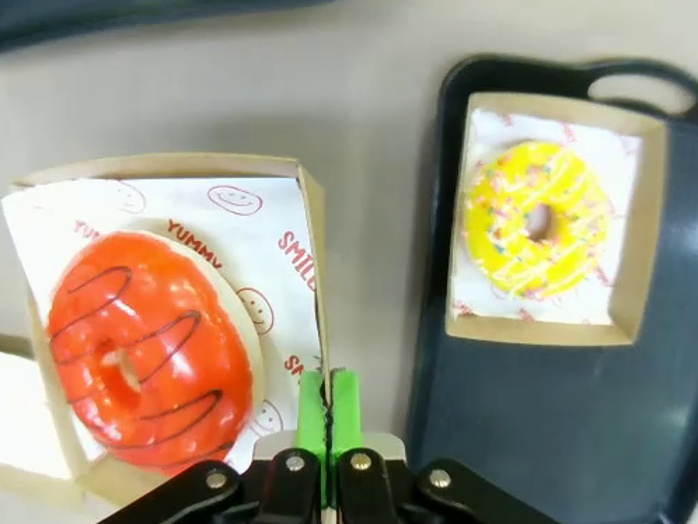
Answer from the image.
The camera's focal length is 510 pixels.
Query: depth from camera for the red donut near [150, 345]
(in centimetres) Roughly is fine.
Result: About 14 cm.
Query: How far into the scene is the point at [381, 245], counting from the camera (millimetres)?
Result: The camera is 329 mm from the point at [381, 245].
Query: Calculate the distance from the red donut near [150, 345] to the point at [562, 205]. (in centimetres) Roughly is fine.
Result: 24 cm or so.
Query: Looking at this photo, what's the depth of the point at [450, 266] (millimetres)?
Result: Maybe 299 mm.
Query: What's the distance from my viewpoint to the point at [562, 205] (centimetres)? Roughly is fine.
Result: 28 cm.
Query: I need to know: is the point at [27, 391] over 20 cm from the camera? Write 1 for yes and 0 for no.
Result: 1
